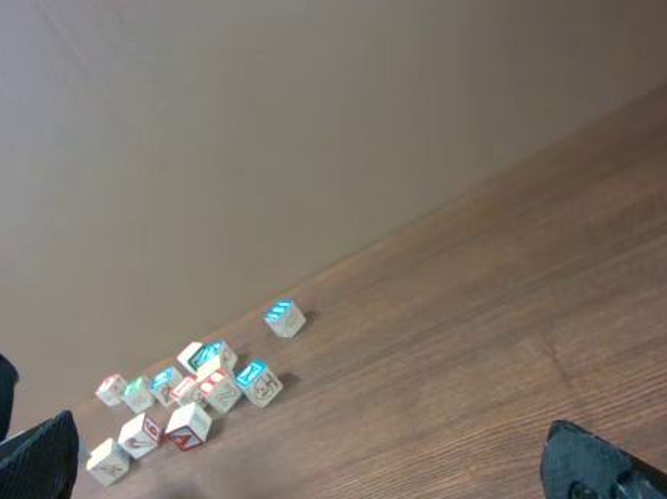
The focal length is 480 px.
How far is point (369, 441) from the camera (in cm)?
35.2
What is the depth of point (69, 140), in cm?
58.1
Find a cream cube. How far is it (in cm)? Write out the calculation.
Position in the image: (109, 465)
Edge pixels: (95, 449), (121, 476)
Apparent span = sqrt((121 - 95)^2 + (476 - 449)^2) = 37 px
True span ≈ 4.0 cm
Distance from the camera = focal length * true span / apparent span = 480 * 4.0 / 37 = 51.9 cm
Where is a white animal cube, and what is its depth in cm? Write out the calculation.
Position in the image: (257, 379)
Edge pixels: (245, 370), (272, 397)
Apparent span = sqrt((272 - 245)^2 + (397 - 370)^2) = 38 px
True span ≈ 3.7 cm
Distance from the camera = focal length * true span / apparent span = 480 * 3.7 / 38 = 46.7 cm
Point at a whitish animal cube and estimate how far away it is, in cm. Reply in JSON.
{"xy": [282, 317], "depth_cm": 54.5}
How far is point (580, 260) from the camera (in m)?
0.382
